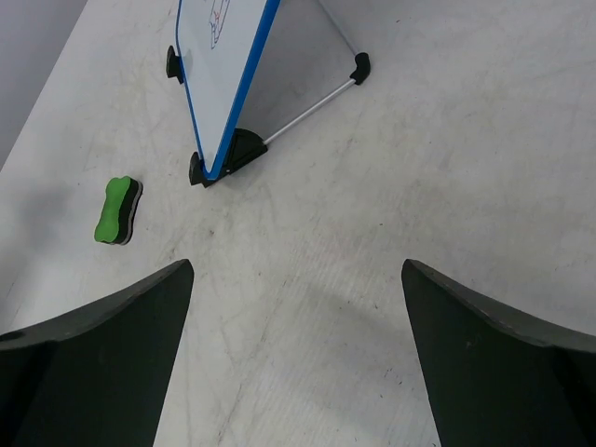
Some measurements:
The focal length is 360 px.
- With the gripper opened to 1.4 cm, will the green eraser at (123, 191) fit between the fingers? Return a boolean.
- False
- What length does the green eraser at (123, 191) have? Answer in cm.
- 7.4 cm.
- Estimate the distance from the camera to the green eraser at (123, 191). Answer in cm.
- 38.2 cm.
